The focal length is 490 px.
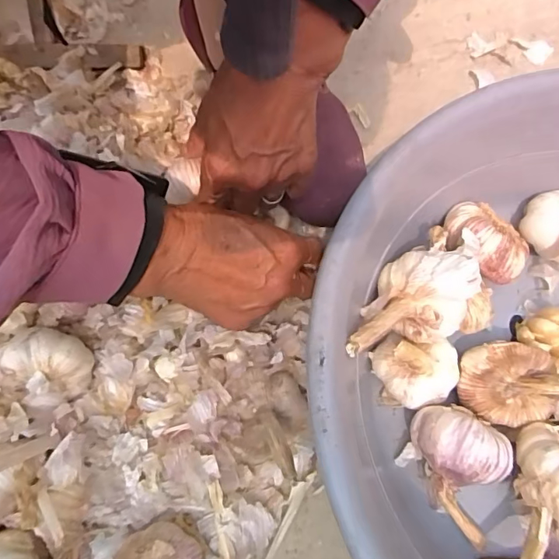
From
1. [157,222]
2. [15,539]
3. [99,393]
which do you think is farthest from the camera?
[99,393]

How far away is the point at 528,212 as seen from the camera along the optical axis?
380mm

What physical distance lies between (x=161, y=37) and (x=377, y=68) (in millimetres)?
222

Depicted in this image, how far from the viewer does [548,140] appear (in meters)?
0.346

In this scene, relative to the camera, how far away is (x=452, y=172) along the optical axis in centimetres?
34.3

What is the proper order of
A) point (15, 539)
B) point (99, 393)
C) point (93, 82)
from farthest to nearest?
point (93, 82) > point (99, 393) > point (15, 539)

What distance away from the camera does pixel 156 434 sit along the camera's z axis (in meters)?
0.347

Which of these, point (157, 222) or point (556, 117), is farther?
point (556, 117)

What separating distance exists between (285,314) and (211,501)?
5.56 inches

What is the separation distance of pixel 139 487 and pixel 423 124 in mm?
305

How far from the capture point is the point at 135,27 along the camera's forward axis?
19.78 inches

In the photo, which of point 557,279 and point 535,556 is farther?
point 557,279

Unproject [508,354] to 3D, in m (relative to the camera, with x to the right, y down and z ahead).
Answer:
(0.155, 0.051, 0.330)

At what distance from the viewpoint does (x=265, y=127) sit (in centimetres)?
30.8

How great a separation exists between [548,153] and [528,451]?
214mm

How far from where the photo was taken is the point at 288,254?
330mm

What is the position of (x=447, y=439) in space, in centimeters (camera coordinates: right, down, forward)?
(10.3, 9.8, 30.3)

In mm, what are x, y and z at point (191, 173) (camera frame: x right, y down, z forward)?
(-65, -78, 363)

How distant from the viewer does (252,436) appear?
32.3cm

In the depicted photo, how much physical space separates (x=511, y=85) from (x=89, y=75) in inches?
14.83

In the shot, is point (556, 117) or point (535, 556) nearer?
point (535, 556)

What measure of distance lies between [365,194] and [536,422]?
197 mm

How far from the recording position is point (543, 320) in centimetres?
35.1
